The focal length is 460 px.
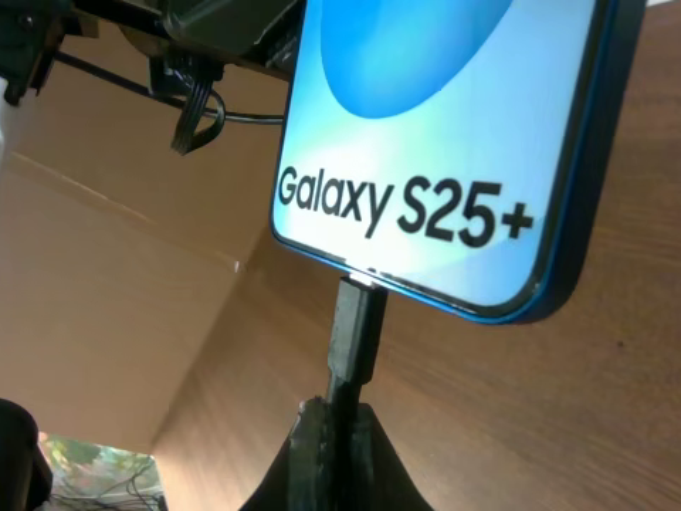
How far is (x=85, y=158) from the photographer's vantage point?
0.754 metres

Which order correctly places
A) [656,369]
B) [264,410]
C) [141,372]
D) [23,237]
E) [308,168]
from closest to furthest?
[308,168] < [656,369] < [264,410] < [23,237] < [141,372]

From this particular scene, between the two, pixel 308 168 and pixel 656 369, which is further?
pixel 656 369

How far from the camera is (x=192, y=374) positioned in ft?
2.858

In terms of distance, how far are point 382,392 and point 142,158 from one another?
577 millimetres

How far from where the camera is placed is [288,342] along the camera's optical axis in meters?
0.663

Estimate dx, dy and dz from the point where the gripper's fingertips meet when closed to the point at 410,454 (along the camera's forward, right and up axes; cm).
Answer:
(32.8, 6.4, -14.9)

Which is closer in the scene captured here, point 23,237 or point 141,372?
point 23,237

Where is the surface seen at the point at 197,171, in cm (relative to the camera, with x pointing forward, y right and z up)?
(82.8, -25.5, 15.1)

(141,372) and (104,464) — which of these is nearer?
(141,372)

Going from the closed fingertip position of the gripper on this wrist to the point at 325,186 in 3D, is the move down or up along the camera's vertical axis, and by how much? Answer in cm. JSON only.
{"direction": "up", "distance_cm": 4.9}

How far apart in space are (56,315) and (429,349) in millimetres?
655

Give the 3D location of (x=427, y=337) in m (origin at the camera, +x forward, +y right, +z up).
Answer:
(0.470, 0.089, -0.083)

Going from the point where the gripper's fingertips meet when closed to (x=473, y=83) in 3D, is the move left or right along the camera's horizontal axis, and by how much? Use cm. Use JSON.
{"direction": "right", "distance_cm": 2.0}

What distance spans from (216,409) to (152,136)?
1.534 feet

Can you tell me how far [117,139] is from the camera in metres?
0.767

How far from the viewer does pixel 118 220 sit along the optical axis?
2.597 feet

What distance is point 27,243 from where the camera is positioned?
0.745 metres

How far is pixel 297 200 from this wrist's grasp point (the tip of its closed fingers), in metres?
0.048

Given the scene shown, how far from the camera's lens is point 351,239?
8.8 cm

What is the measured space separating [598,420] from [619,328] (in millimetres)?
68

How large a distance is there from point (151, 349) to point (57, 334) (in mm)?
154

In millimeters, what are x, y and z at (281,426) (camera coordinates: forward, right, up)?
(592, -75, -219)

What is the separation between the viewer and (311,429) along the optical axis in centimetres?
7.7

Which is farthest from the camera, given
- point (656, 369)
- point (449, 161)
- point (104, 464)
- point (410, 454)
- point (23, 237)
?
point (104, 464)

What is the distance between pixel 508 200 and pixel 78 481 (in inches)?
113.18

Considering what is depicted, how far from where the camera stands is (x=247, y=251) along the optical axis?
0.895 metres
